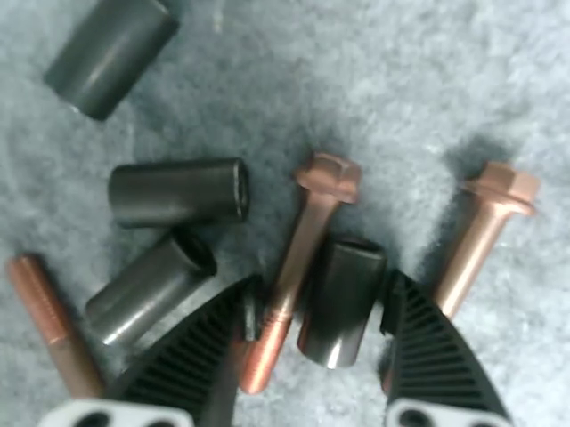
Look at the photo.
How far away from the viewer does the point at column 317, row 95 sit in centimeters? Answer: 10.6 centimetres
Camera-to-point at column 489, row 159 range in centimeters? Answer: 10.8 centimetres
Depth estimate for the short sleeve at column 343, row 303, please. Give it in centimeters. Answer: 10.3 centimetres
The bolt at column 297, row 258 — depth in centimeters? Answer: 10.5 centimetres
